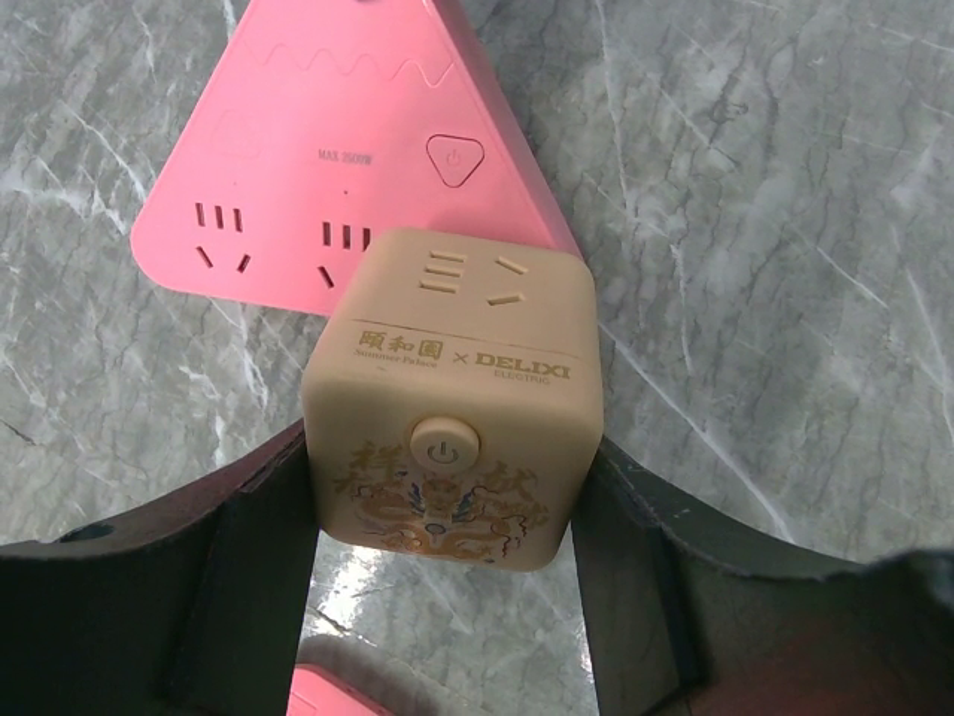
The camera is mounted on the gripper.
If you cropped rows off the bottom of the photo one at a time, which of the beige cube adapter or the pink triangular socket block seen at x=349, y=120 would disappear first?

The beige cube adapter

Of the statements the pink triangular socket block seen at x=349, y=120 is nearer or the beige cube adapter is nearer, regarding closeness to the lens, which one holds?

The beige cube adapter is nearer

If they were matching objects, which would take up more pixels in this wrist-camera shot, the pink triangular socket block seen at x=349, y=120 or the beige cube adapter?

The beige cube adapter

